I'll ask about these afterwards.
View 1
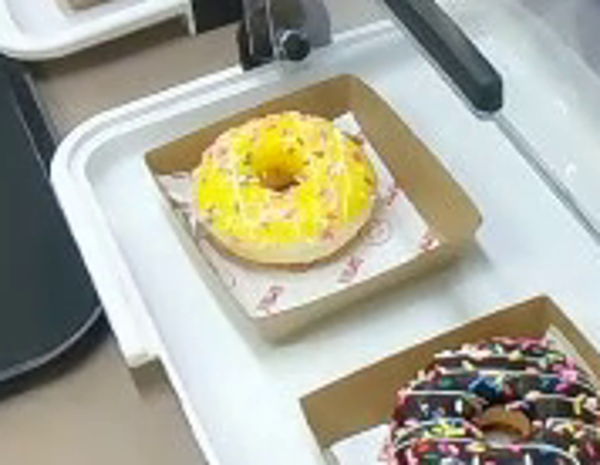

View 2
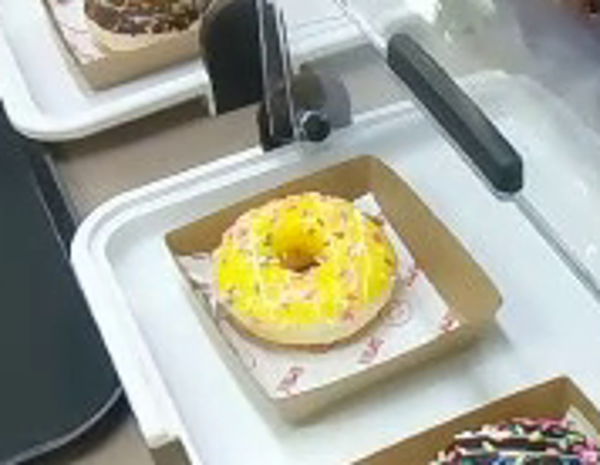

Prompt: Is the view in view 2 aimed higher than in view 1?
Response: yes

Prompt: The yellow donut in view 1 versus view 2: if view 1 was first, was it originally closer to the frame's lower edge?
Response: no

